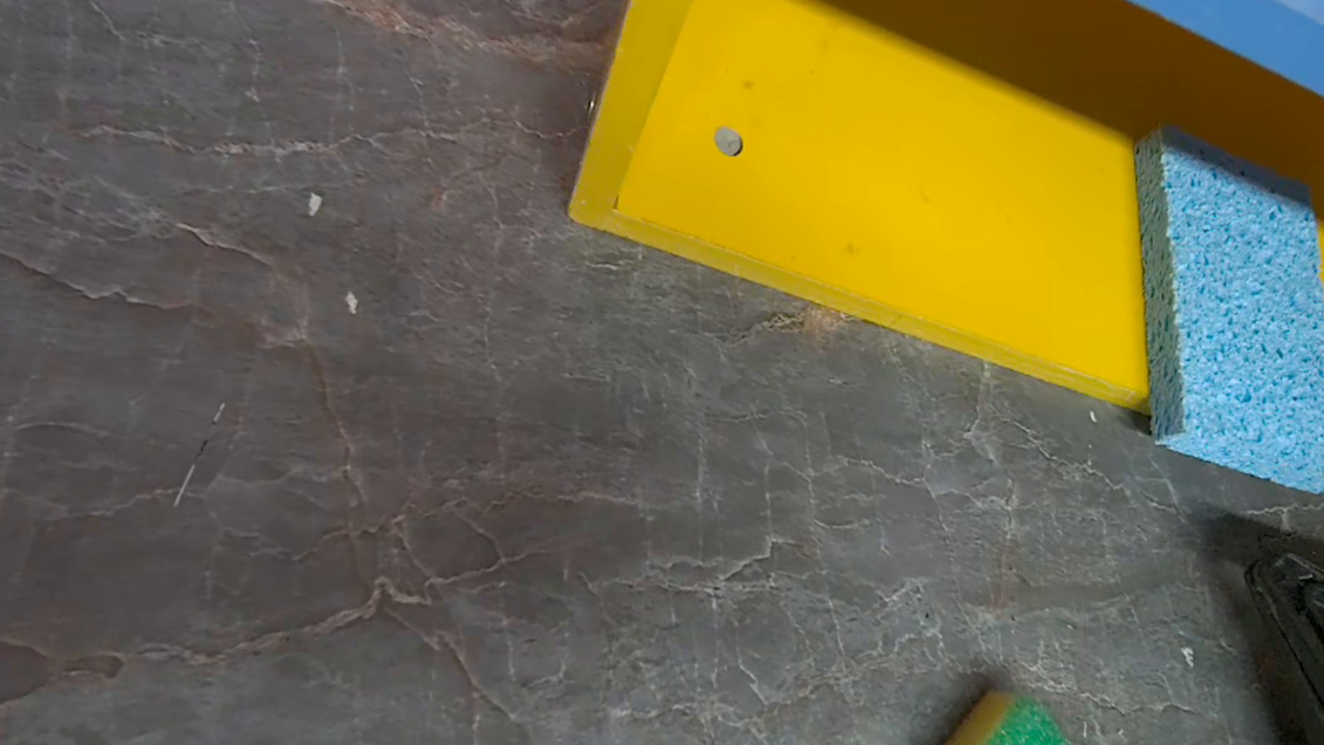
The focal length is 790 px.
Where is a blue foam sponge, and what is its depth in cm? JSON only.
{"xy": [1248, 408], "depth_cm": 27.4}
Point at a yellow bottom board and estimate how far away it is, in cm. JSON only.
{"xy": [937, 86], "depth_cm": 29.1}
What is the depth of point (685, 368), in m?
0.240
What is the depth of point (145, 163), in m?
0.209
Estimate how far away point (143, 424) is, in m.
0.191
